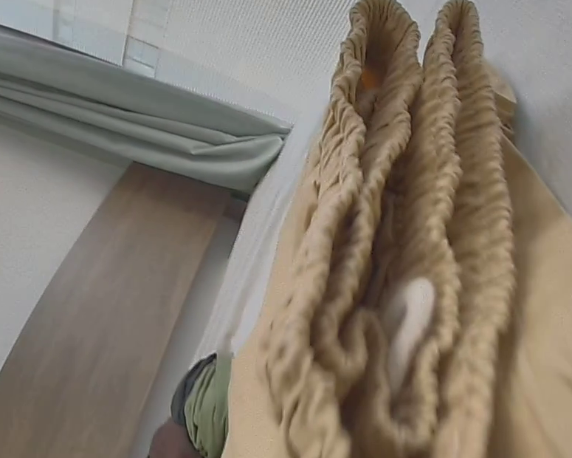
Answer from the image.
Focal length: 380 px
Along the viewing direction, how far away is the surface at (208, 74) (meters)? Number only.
1.283
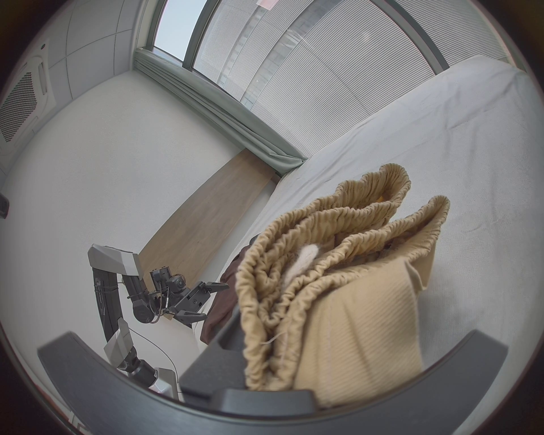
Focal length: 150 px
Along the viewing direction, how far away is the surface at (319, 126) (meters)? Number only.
1.054
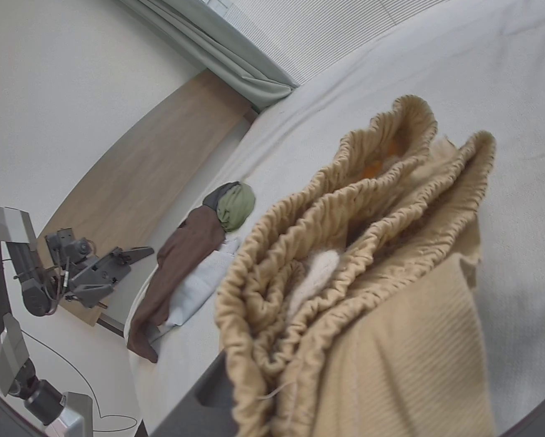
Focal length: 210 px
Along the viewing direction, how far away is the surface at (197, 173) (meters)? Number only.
1.071
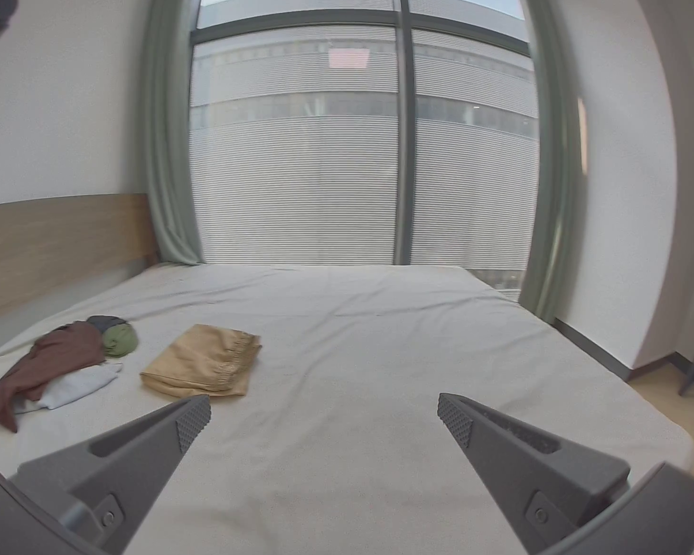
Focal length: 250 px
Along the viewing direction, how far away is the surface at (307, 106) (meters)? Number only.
1.328
